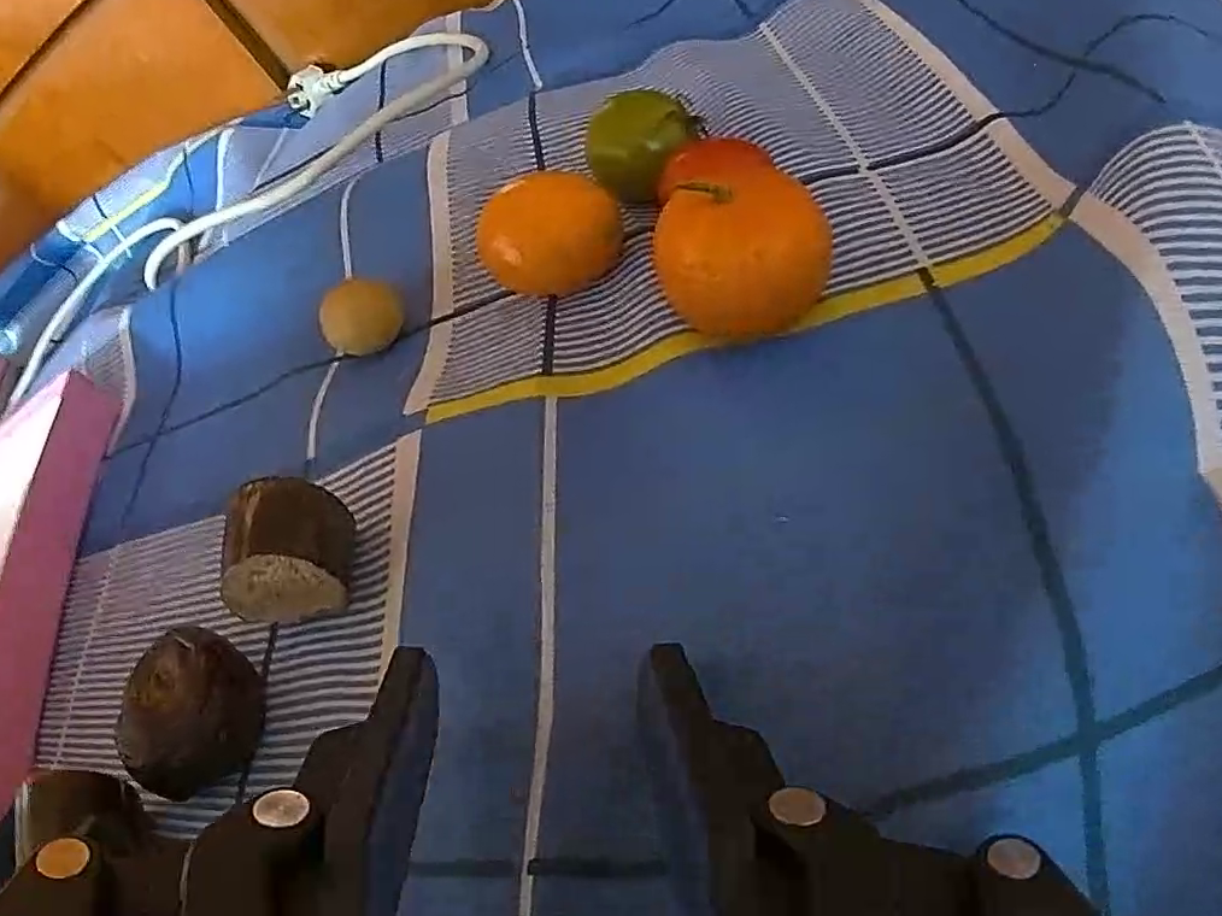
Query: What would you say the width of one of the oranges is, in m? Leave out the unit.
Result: 0.040
